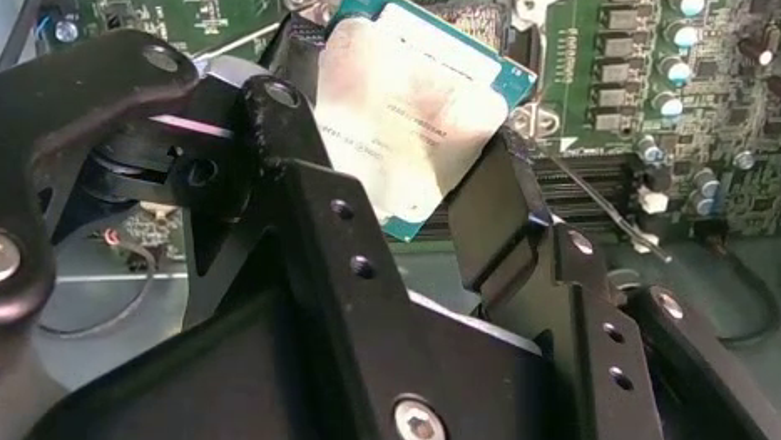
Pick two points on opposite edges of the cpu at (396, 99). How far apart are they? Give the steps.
Actual size: about 4.4 cm
Edge pixels: (325, 41), (472, 163)
Apparent size = sqrt((472 - 325)^2 + (163 - 41)^2) = 191 px
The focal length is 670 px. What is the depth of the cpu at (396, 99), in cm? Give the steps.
Depth = focal length * actual size / apparent size = 670 * 4.4 / 191 = 15.4 cm
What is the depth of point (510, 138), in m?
0.152
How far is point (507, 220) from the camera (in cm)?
13.4
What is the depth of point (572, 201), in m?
0.281
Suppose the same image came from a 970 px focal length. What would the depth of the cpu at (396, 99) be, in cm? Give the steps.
Depth = focal length * actual size / apparent size = 970 * 4.4 / 191 = 22.3 cm
